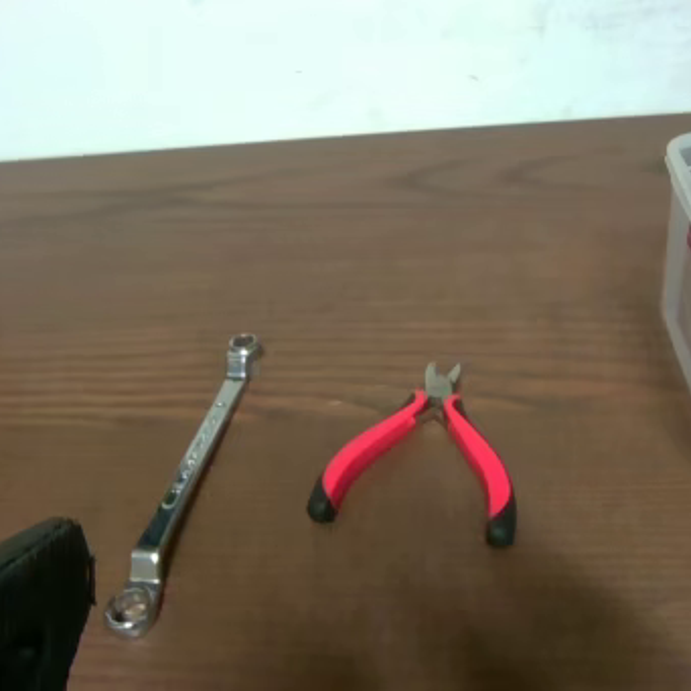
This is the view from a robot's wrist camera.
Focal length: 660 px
(1) If the image is given a quarter turn counterclockwise, would the wrench at (134, 606) end up above or below the pliers at (436, 400)?
Solution: below
(2) With columns numbered from the left edge, is the column shift that would bring the wrench at (134, 606) to the centre negative or positive?
Solution: positive
(3) Turn the image a quarter turn counterclockwise. Which of the pliers at (436, 400) or the wrench at (134, 606) would then be further left?
Solution: the pliers
